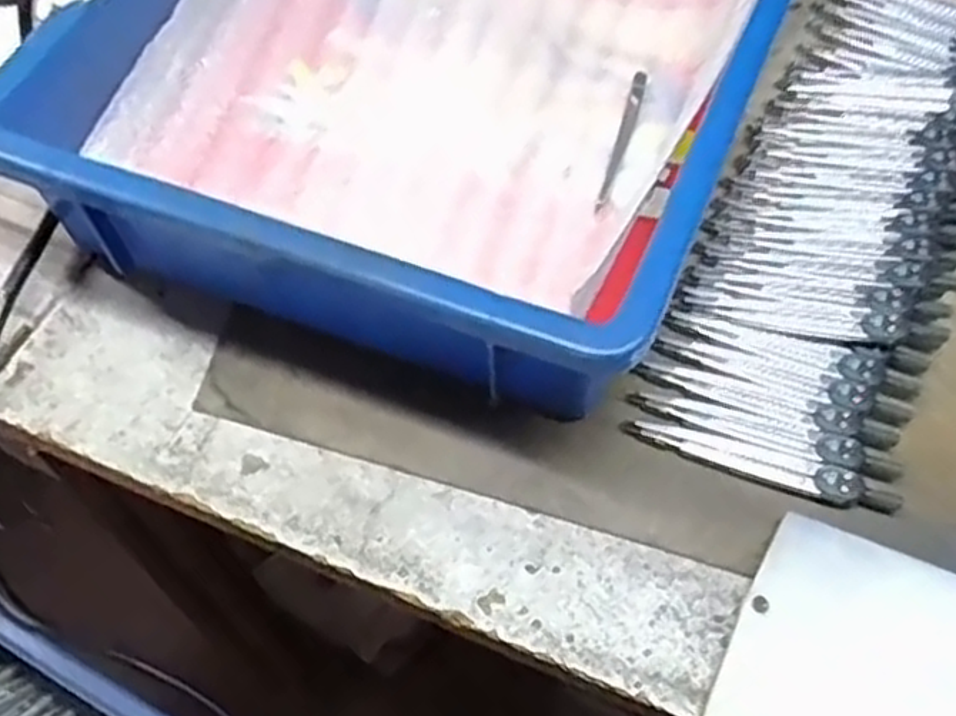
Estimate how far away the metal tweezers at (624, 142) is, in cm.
46.2
